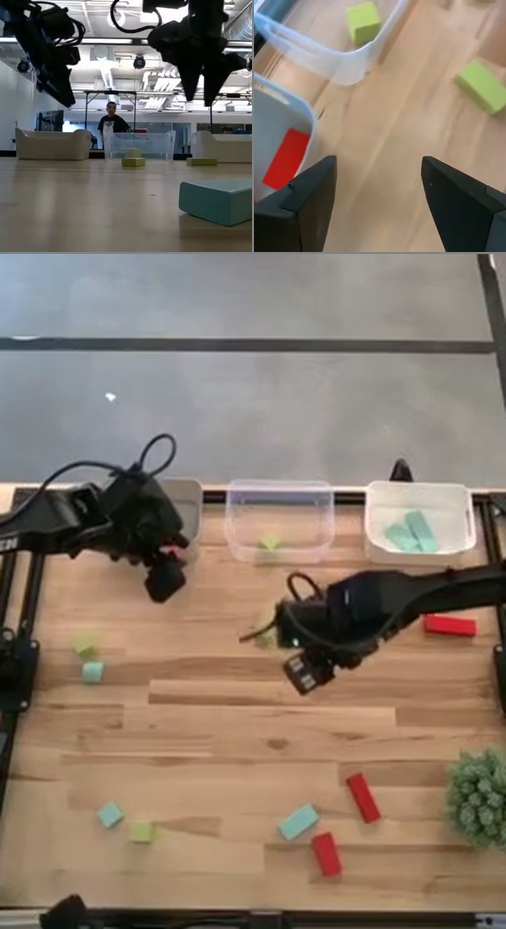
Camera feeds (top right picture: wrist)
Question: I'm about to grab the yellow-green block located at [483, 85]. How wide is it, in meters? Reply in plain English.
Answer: Probably around 0.035 metres.

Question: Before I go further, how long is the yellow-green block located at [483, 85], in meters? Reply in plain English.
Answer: That's around 0.061 metres.

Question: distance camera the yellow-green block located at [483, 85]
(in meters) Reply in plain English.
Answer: It's about 0.246 metres away.

